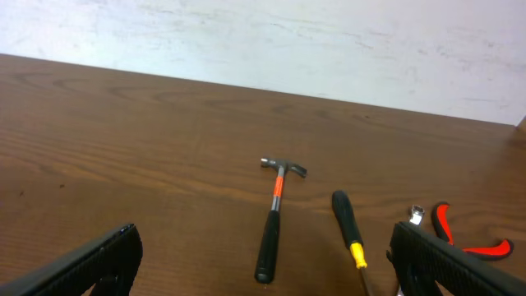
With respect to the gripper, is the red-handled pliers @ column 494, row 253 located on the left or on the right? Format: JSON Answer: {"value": "right"}
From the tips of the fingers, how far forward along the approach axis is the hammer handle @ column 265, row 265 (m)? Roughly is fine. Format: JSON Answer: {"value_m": 0.11}
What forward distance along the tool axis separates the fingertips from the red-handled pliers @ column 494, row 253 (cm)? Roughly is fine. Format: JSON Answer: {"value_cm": 14}
